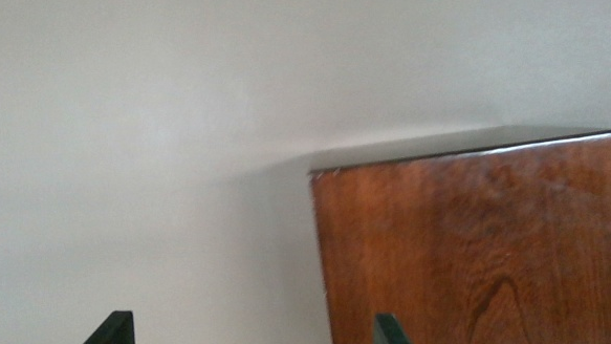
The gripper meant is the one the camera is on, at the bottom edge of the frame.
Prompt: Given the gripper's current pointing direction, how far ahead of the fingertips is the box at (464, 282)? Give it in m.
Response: 0.193 meters

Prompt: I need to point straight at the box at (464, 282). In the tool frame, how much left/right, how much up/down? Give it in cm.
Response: right by 17.6 centimeters / down by 4.6 centimeters

